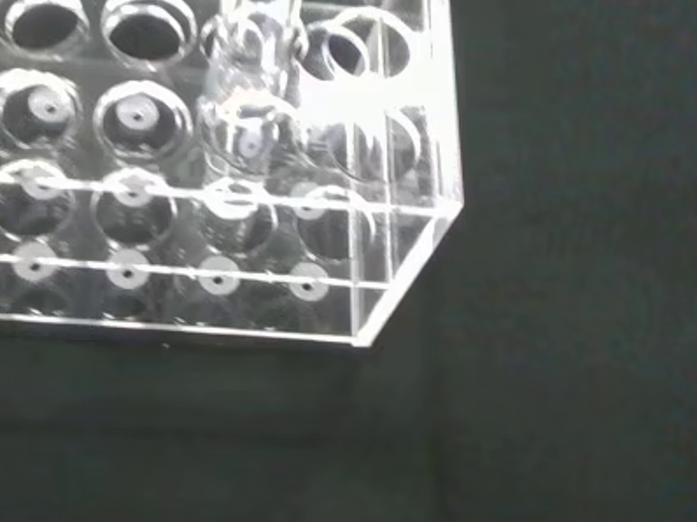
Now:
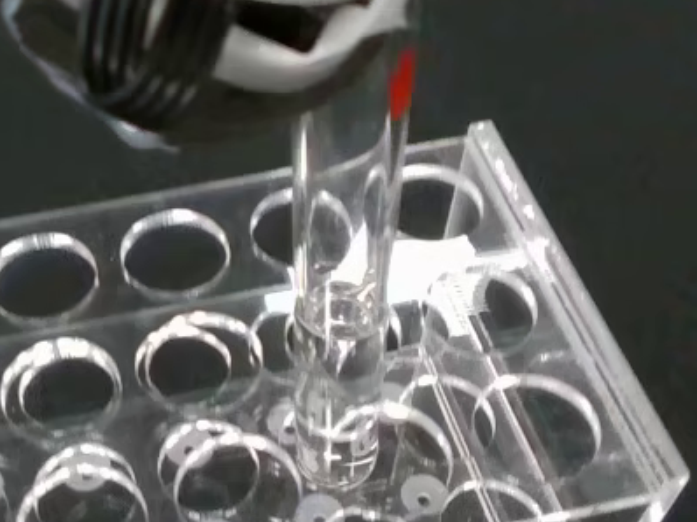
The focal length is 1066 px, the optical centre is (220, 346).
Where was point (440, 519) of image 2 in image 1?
[286, 190]
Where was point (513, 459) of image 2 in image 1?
[355, 164]
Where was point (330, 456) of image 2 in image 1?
[225, 127]
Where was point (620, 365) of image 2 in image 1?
[450, 113]
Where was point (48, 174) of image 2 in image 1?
out of view
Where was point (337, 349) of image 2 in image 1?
[248, 42]
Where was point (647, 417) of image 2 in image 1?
[451, 154]
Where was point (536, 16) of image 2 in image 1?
out of view
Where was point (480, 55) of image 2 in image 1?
out of view
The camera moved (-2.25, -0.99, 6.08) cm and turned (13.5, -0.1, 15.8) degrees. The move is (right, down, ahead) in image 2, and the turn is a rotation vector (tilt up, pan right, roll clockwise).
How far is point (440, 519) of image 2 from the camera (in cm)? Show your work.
Same point in image 1: (286, 190)
Lens distortion: small
Without the rotation = (286, 190) rotated by (-13.5, 0.1, -15.8) degrees = (277, 427)
Disparity in x = 277 - 440 = -163 px
Pixels from centre = 277 - 220 = 57 px
Depth = (focal length × move right - pixels from centre × move ahead) / disparity = (1066 × (-2.25) - 57 × 6.08) / (-163) = (-2398.5 - 346.56) / (-163) = -2745.06 / (-163) = 16.8 cm
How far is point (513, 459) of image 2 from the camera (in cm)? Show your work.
Same point in image 1: (355, 164)
Lens distortion: small
Without the rotation = (355, 164) rotated by (-13.5, 0.1, -15.8) degrees = (335, 384)
Disparity in x = 335 - 513 = -178 px
Pixels from centre = 335 - 220 = 115 px
Depth = (focal length × move right - pixels from centre × move ahead) / disparity = (1066 × (-2.25) - 115 × 6.08) / (-178) = (-2398.5 - 699.2) / (-178) = -3097.7 / (-178) = 17.4 cm
